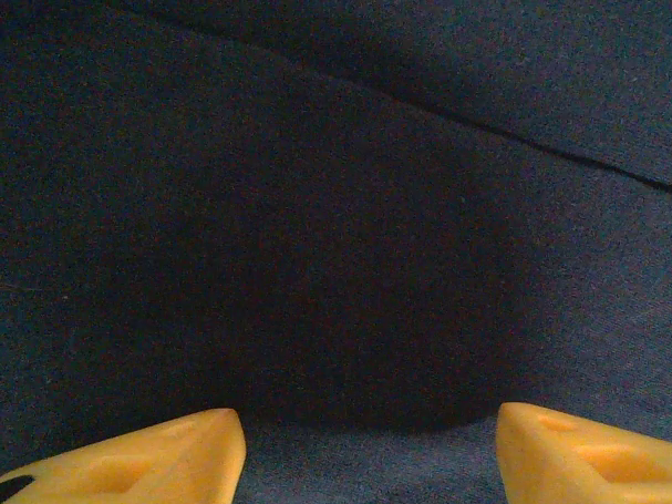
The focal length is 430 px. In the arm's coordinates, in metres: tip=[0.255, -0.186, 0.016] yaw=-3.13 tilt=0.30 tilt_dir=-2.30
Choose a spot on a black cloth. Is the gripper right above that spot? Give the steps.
Black cloth: at (245, 232)
Where the gripper would land: (361, 411)
Gap right in the picture ≈ -0.023 m
Gap up in the picture ≈ 0.042 m
Picture right, in the arm's axes = (cos(yaw), sin(yaw)) = (cos(-3.13), sin(-3.13)) = (-1.000, -0.012)
Picture up, in the arm's axes = (-sin(yaw), cos(yaw)) = (0.012, -1.000)
Move = gap right * picture right + gap up * picture up = -0.023 * (-1.000, -0.012) + 0.042 * (0.012, -1.000) = (0.024, -0.042) m
New position = tip + move = (0.255, -0.186) + (0.024, -0.042) = (0.279, -0.228) m
Length of the move = sqrt(0.024^2 + (-0.042)^2) = 0.048 m
Lined up (within 0.02 m)? 0.048 >= 0.02, so no
